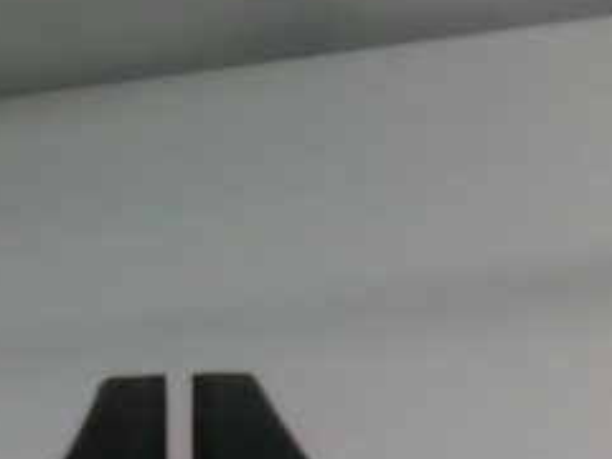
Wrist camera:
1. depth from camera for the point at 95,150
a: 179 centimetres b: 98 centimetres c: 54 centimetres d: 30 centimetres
c
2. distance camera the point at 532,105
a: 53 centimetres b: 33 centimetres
a
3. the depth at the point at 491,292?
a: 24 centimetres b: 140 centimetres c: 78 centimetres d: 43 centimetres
d
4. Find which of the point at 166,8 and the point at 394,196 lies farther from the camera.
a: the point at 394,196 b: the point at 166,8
b
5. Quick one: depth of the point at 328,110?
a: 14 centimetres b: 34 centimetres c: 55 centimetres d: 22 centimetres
c
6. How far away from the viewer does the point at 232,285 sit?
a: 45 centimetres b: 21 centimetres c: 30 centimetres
a
